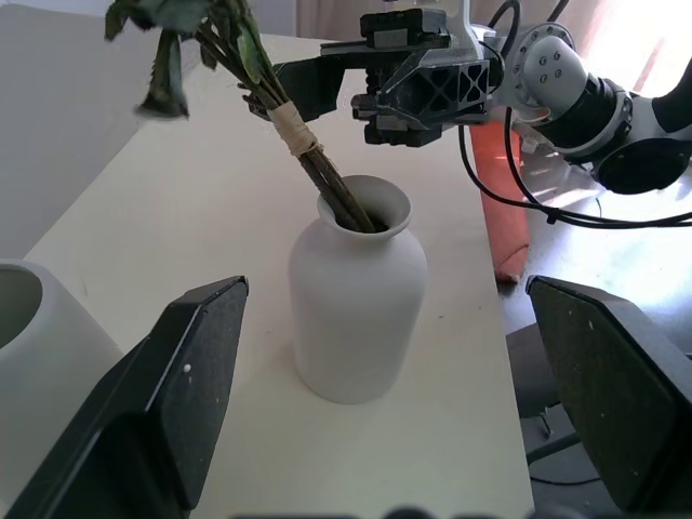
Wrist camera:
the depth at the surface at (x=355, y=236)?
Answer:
19.1 centimetres.
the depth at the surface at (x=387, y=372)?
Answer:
25.9 centimetres.
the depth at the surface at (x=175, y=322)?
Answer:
7.3 centimetres.
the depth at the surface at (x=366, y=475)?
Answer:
24.5 centimetres.
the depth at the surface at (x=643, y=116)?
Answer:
32.1 centimetres.
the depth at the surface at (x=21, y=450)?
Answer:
16.1 centimetres.
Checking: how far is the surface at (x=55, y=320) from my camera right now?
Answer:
15.7 centimetres.
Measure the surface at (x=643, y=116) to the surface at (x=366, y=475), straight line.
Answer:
33.0 centimetres.
